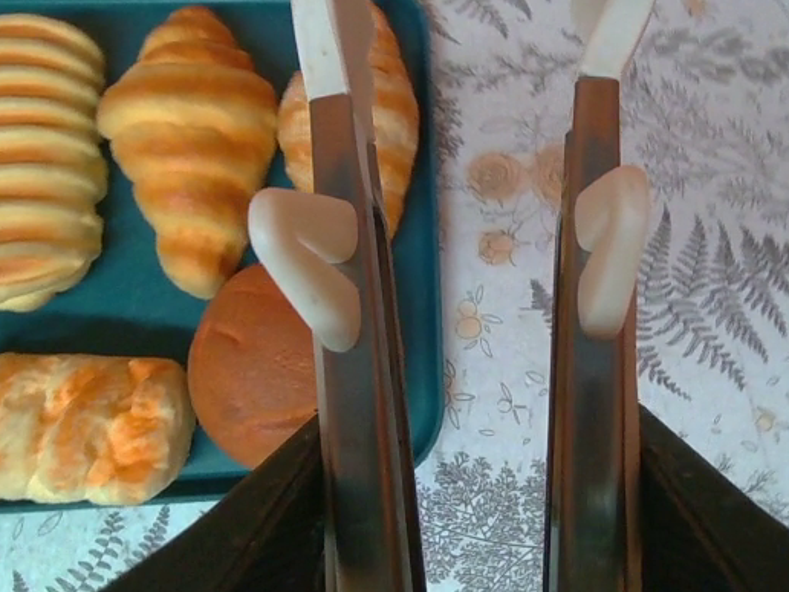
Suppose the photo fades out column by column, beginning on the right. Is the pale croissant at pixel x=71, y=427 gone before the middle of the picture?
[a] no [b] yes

a

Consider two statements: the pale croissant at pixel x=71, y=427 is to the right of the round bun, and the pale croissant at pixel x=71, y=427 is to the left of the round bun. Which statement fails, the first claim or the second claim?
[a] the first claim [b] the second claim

a

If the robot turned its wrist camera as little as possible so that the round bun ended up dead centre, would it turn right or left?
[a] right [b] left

b

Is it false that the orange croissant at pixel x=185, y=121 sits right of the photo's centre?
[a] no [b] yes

b

